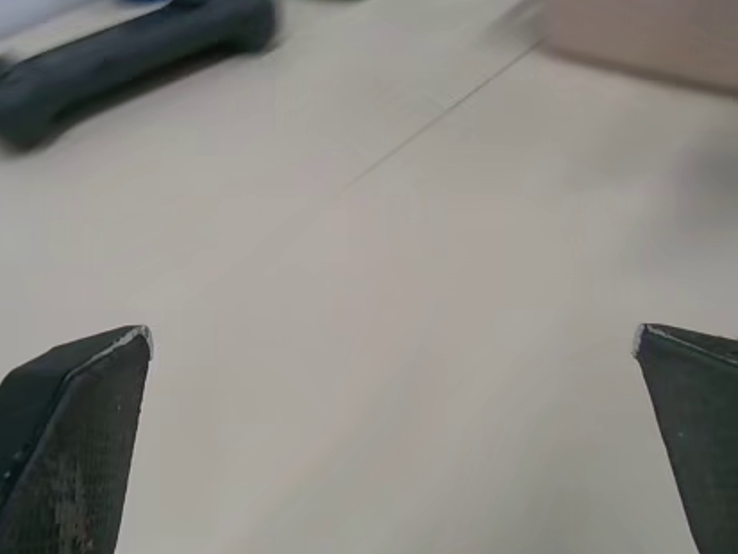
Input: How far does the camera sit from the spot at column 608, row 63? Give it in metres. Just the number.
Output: 0.418
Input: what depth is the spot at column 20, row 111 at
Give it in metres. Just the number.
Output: 0.405
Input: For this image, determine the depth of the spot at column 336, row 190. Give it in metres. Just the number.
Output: 0.353
